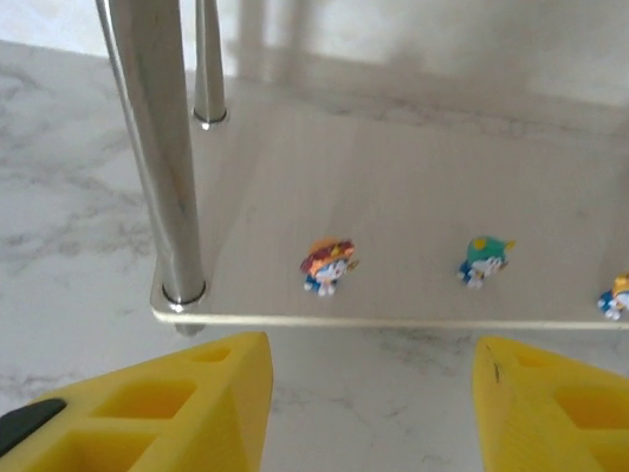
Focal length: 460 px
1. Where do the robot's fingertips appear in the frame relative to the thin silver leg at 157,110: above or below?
In the frame, the robot's fingertips are below the thin silver leg at 157,110.
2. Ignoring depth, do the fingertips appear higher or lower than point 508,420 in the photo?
In the photo, the fingertips appear higher than point 508,420.
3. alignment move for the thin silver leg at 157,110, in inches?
3.1 inches left and 0.9 inches up should do it.
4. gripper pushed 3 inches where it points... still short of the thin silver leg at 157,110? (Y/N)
Y.
